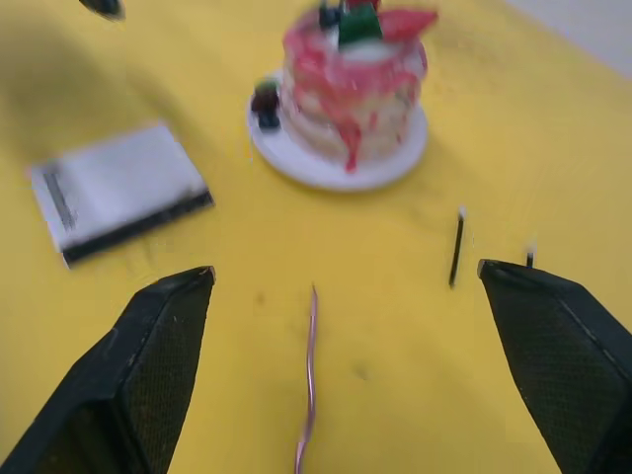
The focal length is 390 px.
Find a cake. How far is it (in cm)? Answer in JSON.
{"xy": [356, 64], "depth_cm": 19.4}
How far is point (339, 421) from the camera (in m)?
0.174
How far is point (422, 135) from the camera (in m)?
0.250
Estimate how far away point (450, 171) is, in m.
0.260
